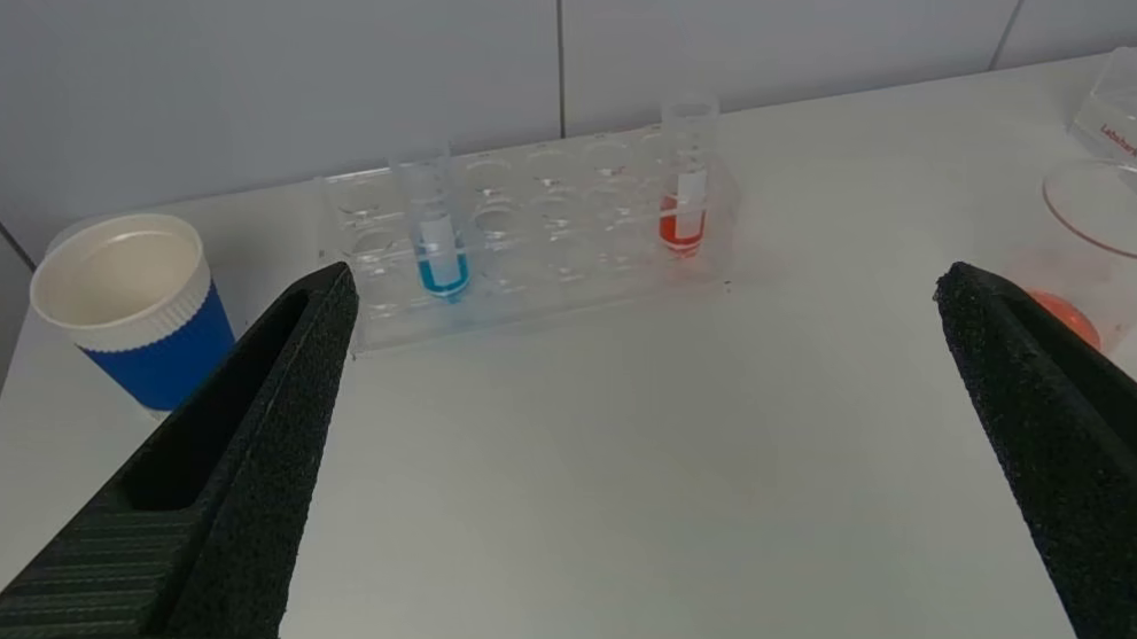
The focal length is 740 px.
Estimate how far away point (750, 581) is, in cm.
35.5
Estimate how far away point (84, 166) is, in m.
0.503
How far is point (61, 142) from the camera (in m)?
0.487
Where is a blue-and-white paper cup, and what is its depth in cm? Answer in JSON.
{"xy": [122, 288], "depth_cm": 40.2}
